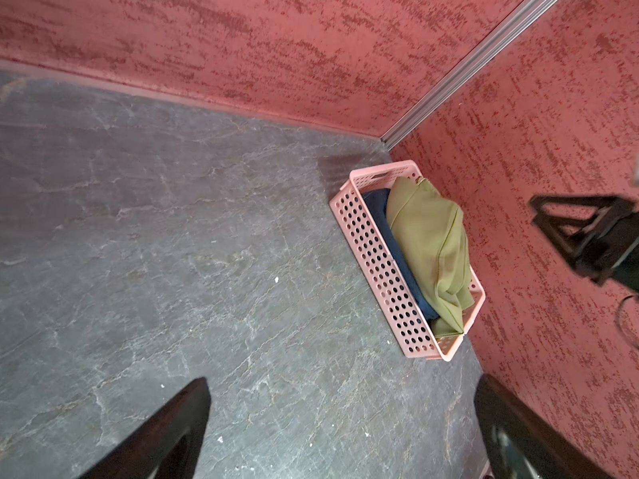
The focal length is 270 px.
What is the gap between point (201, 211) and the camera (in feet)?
1.240

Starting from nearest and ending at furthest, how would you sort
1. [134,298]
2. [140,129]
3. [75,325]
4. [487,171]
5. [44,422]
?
[44,422] → [75,325] → [134,298] → [140,129] → [487,171]

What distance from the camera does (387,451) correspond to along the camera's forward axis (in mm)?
396

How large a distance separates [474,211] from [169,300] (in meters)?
0.661

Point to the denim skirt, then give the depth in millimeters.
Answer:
[376, 202], 486 millimeters

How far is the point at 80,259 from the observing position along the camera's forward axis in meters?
0.291

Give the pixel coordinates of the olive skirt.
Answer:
[430, 248]

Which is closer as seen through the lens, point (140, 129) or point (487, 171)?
point (140, 129)

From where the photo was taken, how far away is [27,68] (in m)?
0.330

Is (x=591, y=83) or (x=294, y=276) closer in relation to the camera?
(x=294, y=276)

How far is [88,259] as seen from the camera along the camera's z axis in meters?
0.294

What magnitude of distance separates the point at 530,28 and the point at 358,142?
41.4cm

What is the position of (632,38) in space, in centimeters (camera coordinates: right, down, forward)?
(54.2, -32.7, 41.7)

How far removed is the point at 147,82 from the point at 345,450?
1.816 ft

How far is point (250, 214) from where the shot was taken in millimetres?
420

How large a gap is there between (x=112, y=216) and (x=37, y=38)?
206 millimetres

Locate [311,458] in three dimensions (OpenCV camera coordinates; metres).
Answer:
(-0.008, 0.254, 0.336)

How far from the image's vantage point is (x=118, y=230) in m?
0.318

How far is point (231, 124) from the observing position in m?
0.463

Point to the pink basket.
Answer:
[376,266]
